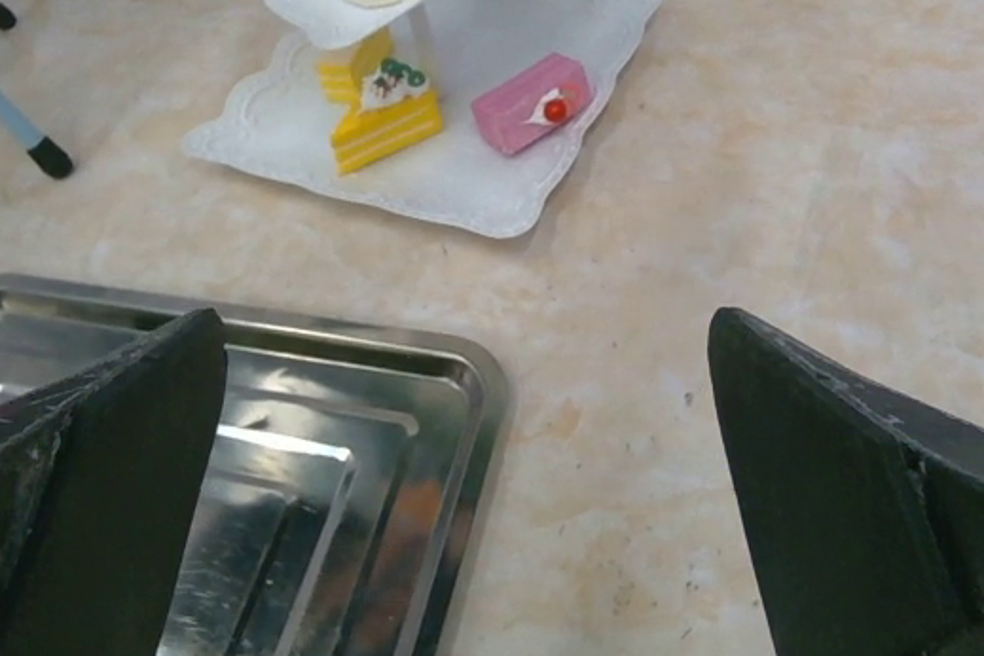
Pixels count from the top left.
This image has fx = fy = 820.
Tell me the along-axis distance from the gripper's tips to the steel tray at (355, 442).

85 mm

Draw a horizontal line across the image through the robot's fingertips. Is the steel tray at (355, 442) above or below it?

Below

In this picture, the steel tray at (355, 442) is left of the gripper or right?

Left

